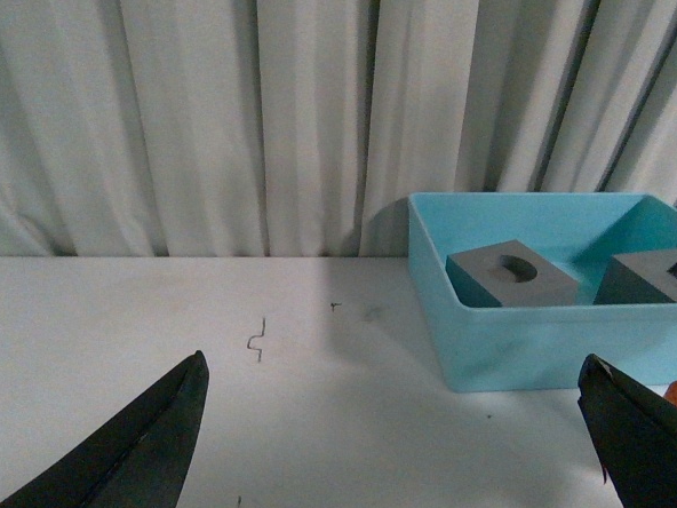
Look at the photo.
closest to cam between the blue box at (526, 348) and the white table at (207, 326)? The blue box
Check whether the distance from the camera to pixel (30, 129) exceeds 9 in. Yes
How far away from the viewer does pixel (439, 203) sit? Roughly 22.0 in
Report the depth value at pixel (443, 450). Roughly 14.3 in
